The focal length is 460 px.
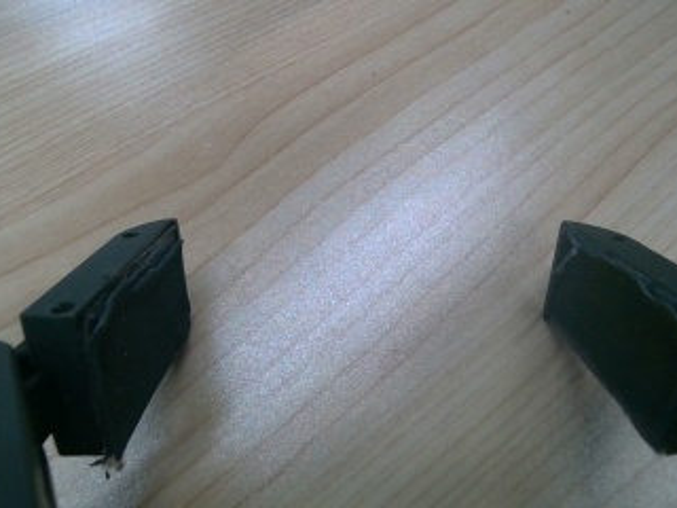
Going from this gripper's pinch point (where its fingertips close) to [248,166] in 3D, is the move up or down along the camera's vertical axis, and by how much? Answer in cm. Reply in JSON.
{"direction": "up", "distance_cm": 2.5}

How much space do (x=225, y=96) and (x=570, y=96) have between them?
10.0 centimetres

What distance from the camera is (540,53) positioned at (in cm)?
14.0

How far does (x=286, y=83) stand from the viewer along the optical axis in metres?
0.133

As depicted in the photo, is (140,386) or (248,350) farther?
(248,350)

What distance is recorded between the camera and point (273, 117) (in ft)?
0.418

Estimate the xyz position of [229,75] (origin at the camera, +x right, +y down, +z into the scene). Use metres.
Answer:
(-0.032, -0.052, 0.133)

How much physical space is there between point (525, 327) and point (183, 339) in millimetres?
77

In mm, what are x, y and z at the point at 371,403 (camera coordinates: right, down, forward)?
(7, 32, 97)

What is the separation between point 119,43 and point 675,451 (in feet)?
0.533

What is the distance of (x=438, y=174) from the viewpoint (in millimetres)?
121

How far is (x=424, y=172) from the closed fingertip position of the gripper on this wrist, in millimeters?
28

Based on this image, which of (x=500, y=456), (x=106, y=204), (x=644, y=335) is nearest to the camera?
(x=644, y=335)

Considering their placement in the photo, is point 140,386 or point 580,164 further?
point 580,164

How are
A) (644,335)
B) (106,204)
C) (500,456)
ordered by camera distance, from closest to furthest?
(644,335), (500,456), (106,204)

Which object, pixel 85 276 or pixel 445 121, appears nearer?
pixel 85 276

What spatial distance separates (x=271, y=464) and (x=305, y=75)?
10.4 cm

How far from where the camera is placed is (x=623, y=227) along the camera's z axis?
0.379 feet

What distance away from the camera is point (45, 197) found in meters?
0.115

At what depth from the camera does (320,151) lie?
0.123 metres

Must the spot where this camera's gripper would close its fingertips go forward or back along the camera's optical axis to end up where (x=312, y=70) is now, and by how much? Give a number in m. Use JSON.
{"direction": "forward", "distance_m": 0.023}

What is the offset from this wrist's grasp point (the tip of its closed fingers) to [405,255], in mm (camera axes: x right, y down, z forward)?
(6, -2, 0)

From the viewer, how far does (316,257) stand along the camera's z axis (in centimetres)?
11.1

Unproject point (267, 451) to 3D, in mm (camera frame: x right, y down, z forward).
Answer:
(-14, 40, 93)

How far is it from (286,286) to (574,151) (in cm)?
8.6

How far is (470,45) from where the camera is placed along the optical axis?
0.461 feet

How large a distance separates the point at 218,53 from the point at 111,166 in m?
0.047
